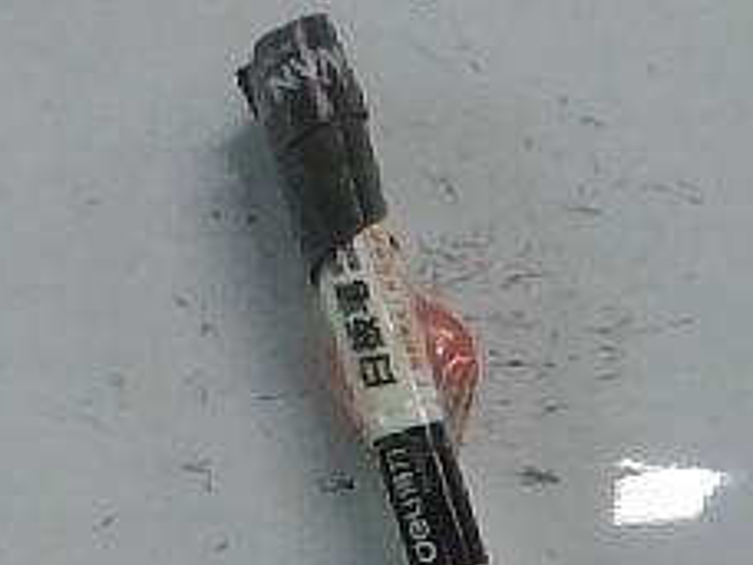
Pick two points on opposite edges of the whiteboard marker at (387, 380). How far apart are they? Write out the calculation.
True span ≈ 1.6 cm
Edges: (351, 393), (432, 365)
Span in the image = √((432 − 351)² + (393 − 365)²) = 86 px
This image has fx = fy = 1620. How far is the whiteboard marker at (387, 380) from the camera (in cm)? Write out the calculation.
Distance = focal length × true span / span in the image = 1620 × 1.6 / 86 = 30.1 cm
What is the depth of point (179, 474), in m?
0.330
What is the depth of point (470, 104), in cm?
33.0
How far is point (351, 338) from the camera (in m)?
0.303
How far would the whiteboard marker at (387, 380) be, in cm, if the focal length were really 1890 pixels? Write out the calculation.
Distance = focal length × true span / span in the image = 1890 × 1.6 / 86 = 35.2 cm
